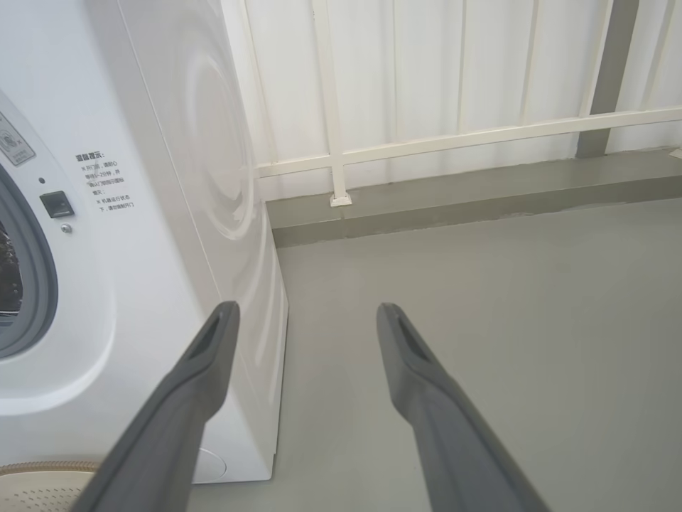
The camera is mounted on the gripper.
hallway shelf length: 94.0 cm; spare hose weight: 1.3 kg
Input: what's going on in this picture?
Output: a gripper's two grey fingers reach out over a grey floor, with a white front-loading washing machine on the left and a pale railing at the back.
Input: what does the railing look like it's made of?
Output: it looks like painted metal.
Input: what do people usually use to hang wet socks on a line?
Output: clothes pegs
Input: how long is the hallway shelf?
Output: the hallway shelf is 94.0 cm long.
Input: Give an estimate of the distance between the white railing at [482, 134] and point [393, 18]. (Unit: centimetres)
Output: The actual distance between the white railing at [482, 134] and point [393, 18] is close to 43.5 centimetres.
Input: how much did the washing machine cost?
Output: can't tell from the photo
